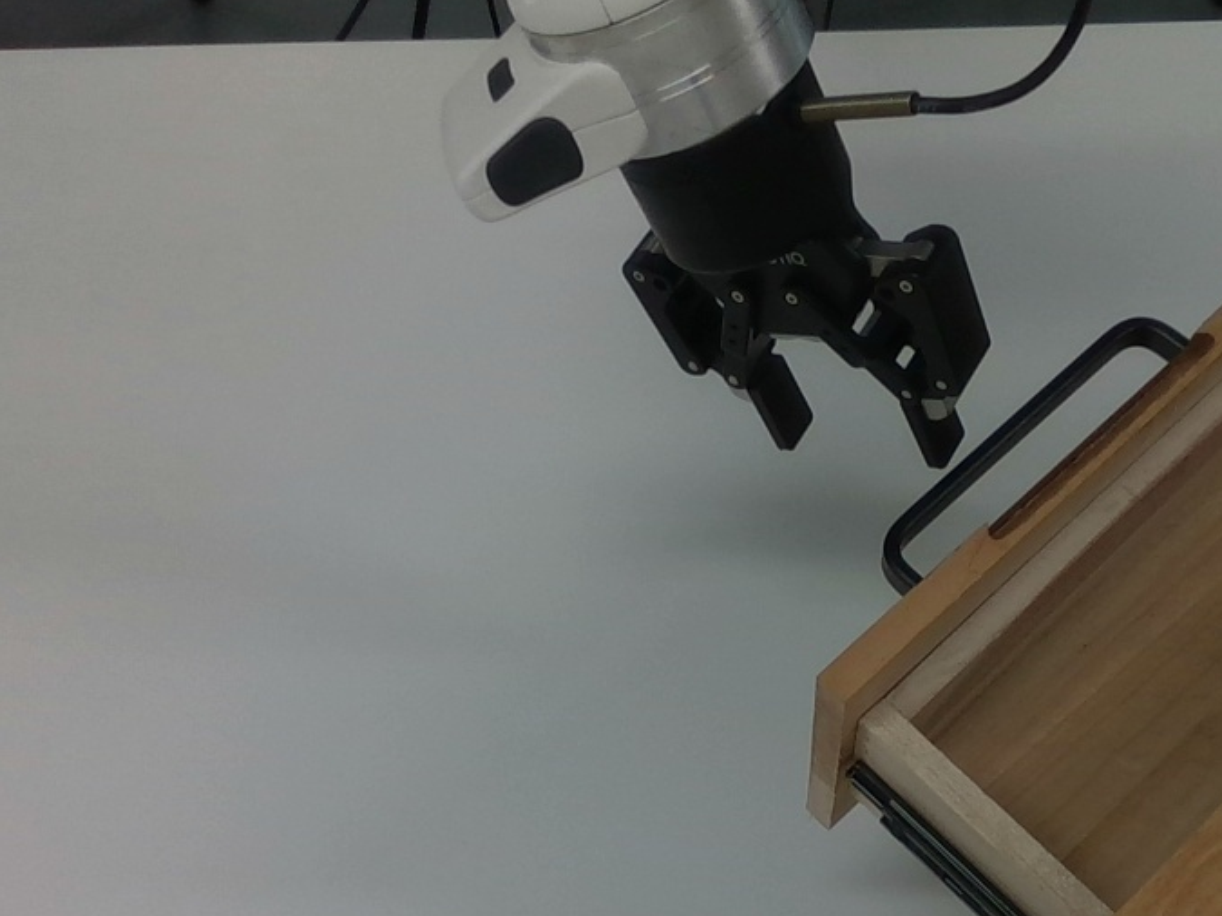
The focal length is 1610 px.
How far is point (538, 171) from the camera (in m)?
0.524
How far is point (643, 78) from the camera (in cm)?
50.2
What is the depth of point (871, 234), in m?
0.578
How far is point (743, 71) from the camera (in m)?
0.508
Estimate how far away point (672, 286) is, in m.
0.634
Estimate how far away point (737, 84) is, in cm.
51.0
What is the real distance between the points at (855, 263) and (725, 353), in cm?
9.4
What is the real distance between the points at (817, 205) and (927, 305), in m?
0.052
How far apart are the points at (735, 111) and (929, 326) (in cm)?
10.7
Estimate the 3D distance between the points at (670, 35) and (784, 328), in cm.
14.7
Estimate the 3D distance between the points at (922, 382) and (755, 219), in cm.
9.7
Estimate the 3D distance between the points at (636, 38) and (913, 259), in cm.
12.4
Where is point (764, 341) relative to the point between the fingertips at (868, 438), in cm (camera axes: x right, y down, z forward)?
-4.3, -3.9, -0.7
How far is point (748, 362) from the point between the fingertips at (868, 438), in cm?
6.1
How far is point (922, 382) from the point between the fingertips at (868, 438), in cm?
6.6
